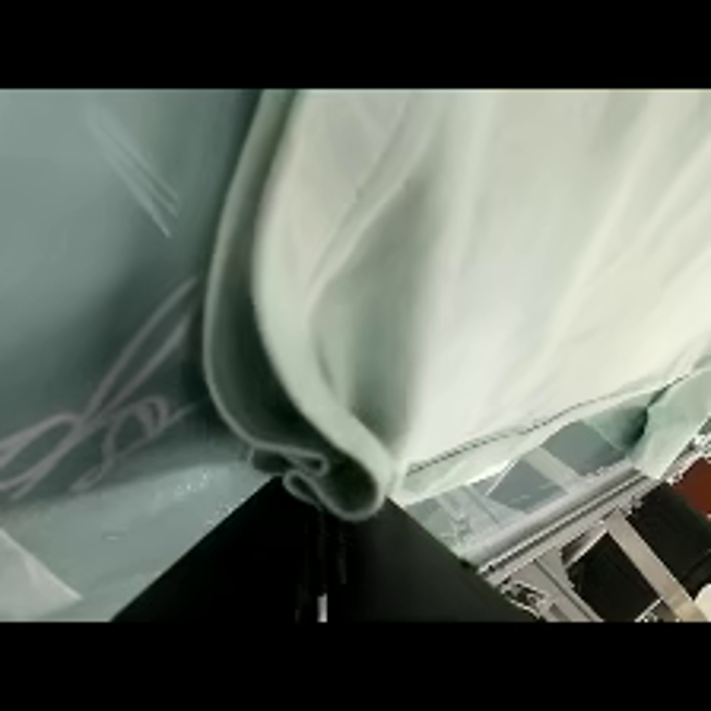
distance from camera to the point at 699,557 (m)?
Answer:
0.638 m
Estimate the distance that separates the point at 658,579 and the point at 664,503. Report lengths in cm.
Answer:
7.3 cm
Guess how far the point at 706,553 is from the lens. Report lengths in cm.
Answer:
64.0 cm
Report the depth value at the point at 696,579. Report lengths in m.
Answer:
0.627 m
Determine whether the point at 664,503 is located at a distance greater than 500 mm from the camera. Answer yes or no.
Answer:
yes
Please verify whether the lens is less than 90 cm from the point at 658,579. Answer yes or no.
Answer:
yes
